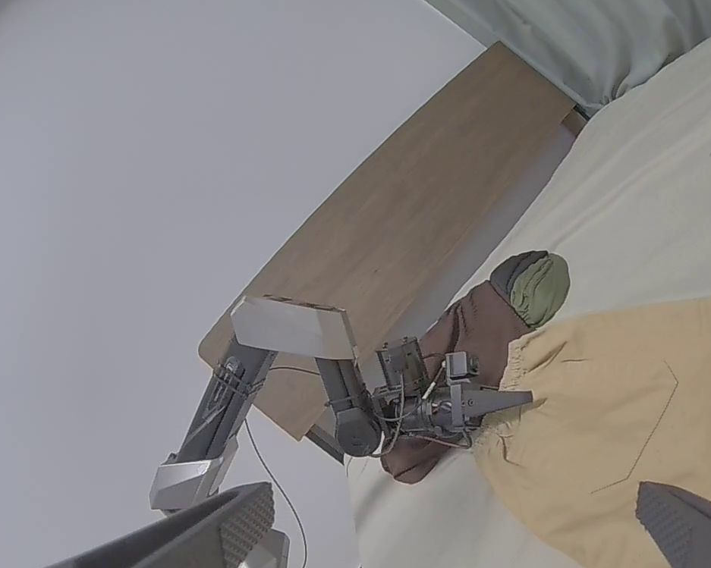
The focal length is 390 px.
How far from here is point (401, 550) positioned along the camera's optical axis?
434 mm

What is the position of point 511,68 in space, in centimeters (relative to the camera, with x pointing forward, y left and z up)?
(126.8, -53.9, 80.7)

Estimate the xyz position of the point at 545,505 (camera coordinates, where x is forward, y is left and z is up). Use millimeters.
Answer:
(253, -139, -173)

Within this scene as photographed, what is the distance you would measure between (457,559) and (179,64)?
1.583 metres

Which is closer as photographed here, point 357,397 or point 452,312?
point 357,397

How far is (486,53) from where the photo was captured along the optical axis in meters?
1.279

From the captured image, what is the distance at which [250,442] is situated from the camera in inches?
44.23

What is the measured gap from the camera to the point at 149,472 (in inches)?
43.53

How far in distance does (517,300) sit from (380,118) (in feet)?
2.987

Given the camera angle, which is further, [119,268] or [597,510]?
[119,268]

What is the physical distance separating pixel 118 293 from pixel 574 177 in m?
1.355

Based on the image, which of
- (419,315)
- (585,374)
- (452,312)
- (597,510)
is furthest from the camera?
(419,315)

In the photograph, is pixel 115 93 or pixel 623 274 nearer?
pixel 623 274

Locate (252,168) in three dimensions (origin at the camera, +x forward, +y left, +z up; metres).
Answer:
(1.238, 0.333, 0.358)

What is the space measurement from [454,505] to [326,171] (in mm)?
1053

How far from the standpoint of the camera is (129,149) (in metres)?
1.234

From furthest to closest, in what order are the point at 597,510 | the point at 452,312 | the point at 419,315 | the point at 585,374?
the point at 419,315, the point at 452,312, the point at 585,374, the point at 597,510

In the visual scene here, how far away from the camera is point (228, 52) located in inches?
50.84

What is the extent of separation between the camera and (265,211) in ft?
4.003

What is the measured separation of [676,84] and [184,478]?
4.084 ft

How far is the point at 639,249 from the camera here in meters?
0.417

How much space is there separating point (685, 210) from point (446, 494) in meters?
0.467

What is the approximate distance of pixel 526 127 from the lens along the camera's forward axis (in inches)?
48.44
